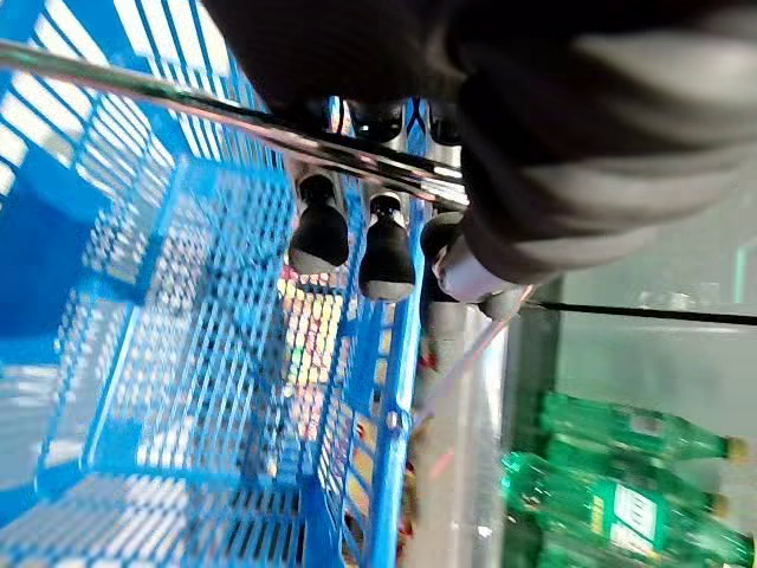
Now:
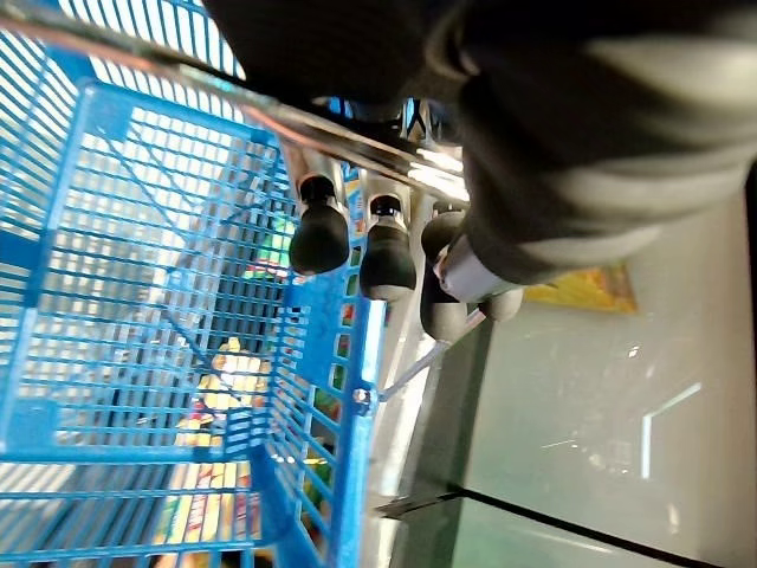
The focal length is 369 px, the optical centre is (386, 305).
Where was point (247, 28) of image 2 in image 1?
on the gripper
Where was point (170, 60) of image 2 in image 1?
moved
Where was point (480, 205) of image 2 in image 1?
on the gripper
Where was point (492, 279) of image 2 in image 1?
on the gripper
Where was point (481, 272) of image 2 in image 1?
on the gripper
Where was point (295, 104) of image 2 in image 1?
on the gripper
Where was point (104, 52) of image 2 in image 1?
moved
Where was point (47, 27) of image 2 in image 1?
moved
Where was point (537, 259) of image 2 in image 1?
on the gripper
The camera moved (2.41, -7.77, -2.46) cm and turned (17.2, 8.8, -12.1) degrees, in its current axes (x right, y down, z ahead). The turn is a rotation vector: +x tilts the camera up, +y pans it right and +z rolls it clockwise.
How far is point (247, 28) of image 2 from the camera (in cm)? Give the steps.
Match in image 1: it moves with the camera, so can't triangulate
Depth by eye ≈ 6.5 cm
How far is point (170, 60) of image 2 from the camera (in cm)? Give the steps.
Match in image 1: it moved, so can't triangulate
Depth by eye ≈ 8.0 cm
